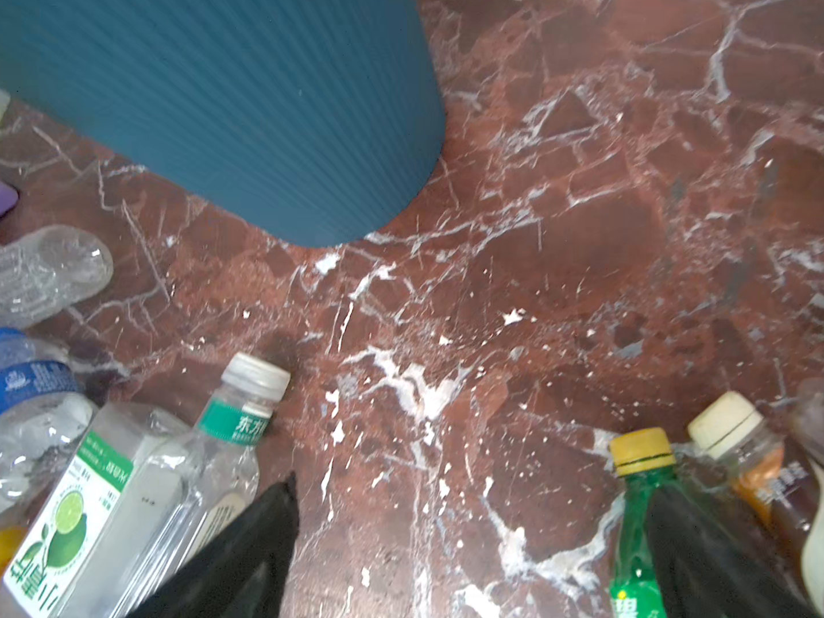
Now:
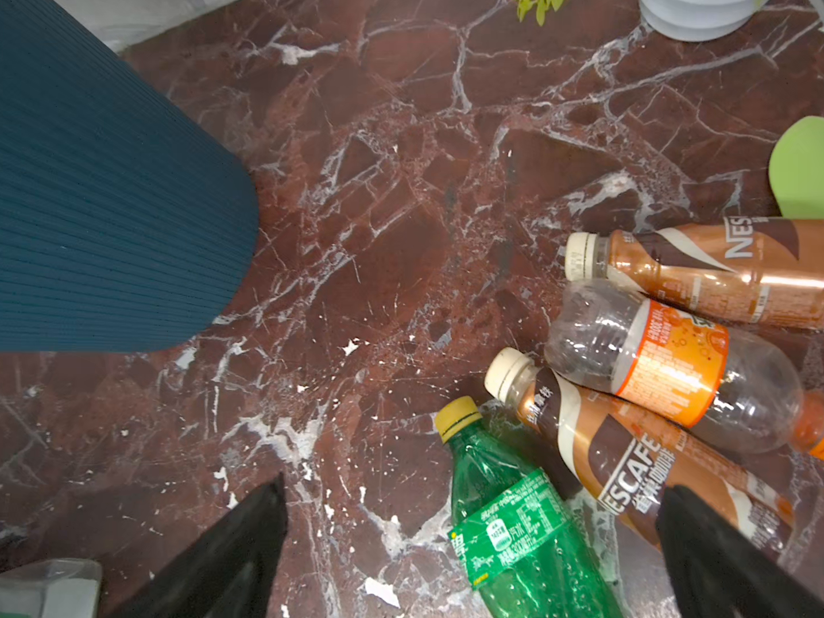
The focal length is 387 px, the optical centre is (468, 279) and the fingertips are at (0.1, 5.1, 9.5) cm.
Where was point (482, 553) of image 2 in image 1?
out of view
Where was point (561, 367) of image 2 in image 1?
out of view
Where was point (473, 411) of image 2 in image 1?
[665, 452]
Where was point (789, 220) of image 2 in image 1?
out of view
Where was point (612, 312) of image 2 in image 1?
out of view
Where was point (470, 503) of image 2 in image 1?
[646, 563]
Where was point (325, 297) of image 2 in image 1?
[495, 252]
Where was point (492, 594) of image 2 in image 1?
out of view
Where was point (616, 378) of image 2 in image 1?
out of view
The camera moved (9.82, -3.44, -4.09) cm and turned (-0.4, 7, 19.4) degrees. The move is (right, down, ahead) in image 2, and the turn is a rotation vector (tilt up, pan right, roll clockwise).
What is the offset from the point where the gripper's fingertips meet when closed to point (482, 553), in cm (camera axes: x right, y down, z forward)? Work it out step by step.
Same point in image 1: out of view, so can't triangulate
Depth by eye ~ 22.1 cm
Right of the camera ~ 0.8 cm
Down from the camera ~ 14.6 cm
Offset = (right, down, depth) - fingertips = (0.8, 14.6, 22.1) - (0.1, 5.1, 9.5) = (0.7, 9.5, 12.6) cm
Between the fingers? no
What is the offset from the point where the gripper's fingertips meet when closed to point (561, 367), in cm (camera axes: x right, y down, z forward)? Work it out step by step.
Same point in image 1: out of view, so can't triangulate
Depth by eye ~ 23.7 cm
Right of the camera ~ 5.7 cm
Down from the camera ~ 5.0 cm
Offset = (right, down, depth) - fingertips = (5.7, 5.0, 23.7) - (0.1, 5.1, 9.5) = (5.6, -0.1, 14.2) cm
Between the fingers? no
